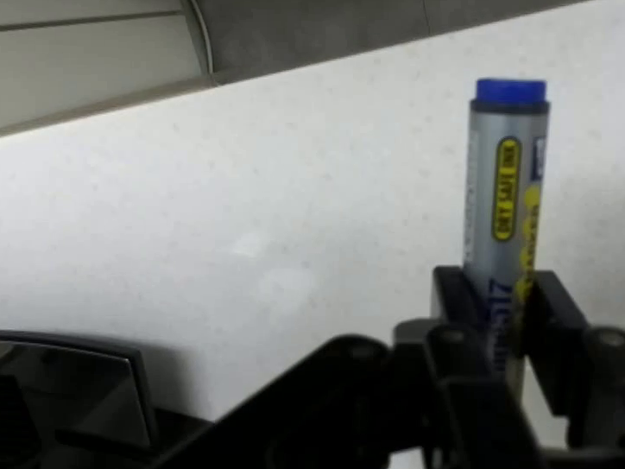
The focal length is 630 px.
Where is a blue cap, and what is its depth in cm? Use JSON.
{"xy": [501, 91], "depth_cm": 14.2}
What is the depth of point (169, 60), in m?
1.052
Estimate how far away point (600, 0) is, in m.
0.243
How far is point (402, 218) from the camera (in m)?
0.296
